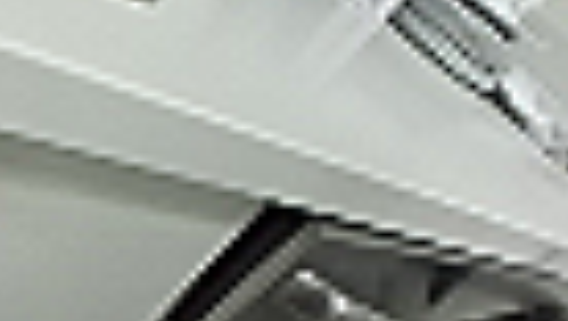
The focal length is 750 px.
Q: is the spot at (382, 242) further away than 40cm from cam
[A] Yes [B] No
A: [A]
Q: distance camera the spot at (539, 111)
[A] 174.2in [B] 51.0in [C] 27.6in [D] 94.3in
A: [B]
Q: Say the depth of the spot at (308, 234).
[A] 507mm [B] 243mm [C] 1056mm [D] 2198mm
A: [A]
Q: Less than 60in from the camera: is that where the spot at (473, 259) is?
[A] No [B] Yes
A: [B]
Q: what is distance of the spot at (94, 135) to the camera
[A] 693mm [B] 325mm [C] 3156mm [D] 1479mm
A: [B]
